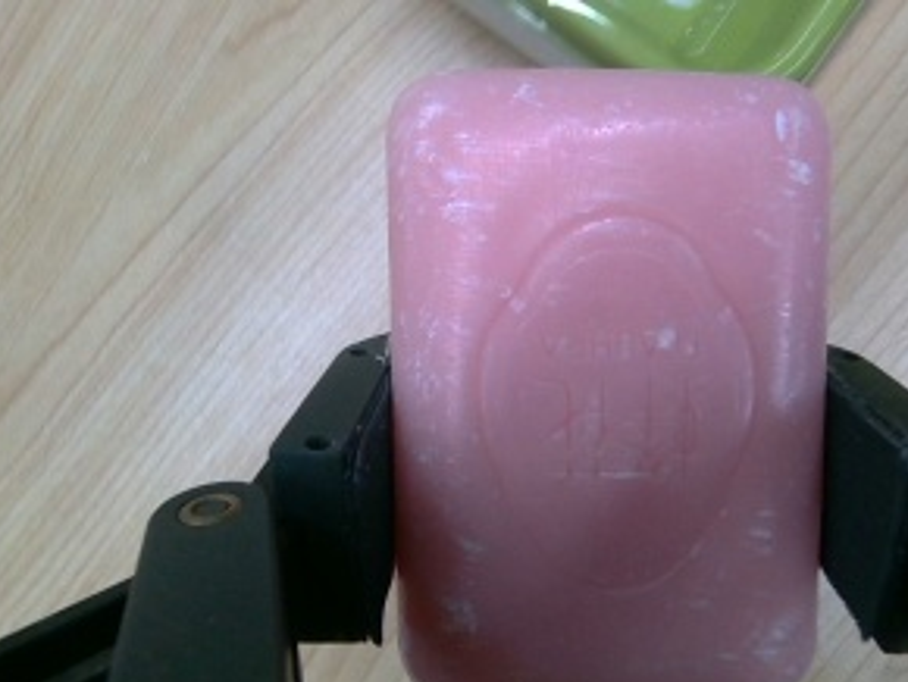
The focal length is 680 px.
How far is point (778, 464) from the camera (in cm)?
6.9
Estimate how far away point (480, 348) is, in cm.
6.6
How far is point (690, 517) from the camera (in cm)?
6.9
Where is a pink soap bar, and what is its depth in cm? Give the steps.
Location: (612, 195)
Edges: (396, 387), (821, 387)
Apparent size = 821 - 396 = 425 px
True size ~ 4.4 cm
Depth = focal length * true size / apparent size = 680 * 4.4 / 425 = 7.0 cm
